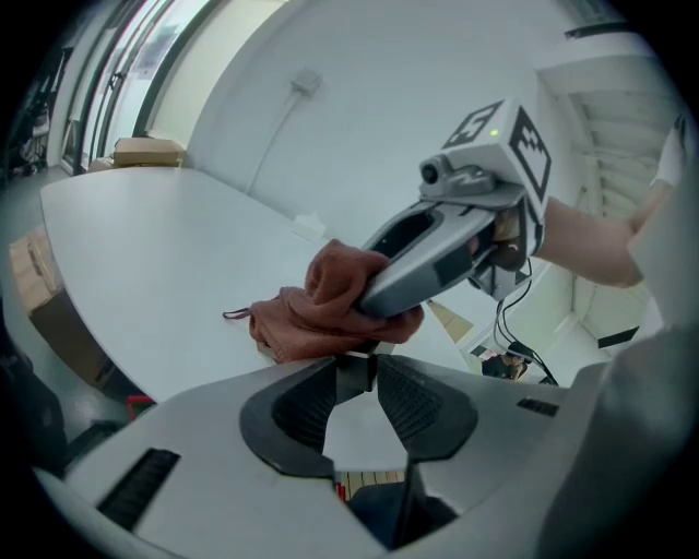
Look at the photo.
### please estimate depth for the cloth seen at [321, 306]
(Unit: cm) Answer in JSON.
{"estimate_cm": 10.9}

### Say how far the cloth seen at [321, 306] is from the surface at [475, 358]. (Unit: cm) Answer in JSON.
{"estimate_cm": 163.2}

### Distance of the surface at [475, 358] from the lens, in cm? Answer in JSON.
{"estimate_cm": 113.2}

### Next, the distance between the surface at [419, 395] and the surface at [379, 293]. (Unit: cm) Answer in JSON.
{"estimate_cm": 6.7}

